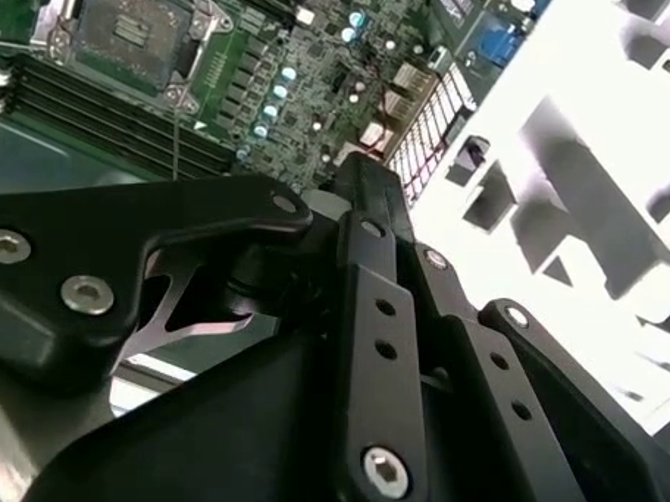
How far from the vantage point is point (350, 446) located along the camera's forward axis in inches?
2.64

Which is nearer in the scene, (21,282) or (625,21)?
(21,282)

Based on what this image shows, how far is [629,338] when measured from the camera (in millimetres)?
474

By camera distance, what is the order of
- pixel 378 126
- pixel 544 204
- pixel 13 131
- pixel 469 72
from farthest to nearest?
1. pixel 544 204
2. pixel 13 131
3. pixel 378 126
4. pixel 469 72

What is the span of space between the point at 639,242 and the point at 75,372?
0.895 feet

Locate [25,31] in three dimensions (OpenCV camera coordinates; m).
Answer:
(-0.183, -0.129, 0.331)

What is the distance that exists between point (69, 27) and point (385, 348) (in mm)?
320

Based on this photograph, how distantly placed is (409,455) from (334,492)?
12 millimetres

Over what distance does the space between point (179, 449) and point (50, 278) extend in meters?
0.028

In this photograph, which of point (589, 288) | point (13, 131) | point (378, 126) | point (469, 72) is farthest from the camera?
point (589, 288)

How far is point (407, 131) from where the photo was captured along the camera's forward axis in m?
0.321

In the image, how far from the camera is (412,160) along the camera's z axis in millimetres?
271

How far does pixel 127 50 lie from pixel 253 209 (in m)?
0.271

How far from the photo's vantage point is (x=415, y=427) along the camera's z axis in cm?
7.5

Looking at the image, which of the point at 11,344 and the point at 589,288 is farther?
the point at 589,288

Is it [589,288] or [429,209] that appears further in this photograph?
[589,288]

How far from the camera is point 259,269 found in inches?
4.34

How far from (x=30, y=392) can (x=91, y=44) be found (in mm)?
311

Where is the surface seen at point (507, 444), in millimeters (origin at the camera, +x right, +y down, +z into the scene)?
(23, 26, 80)

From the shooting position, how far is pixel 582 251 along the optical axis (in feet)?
1.383

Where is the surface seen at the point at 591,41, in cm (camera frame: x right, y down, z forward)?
(15.1, -12.3, 33.9)

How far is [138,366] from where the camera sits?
270 mm

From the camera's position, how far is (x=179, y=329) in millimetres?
104
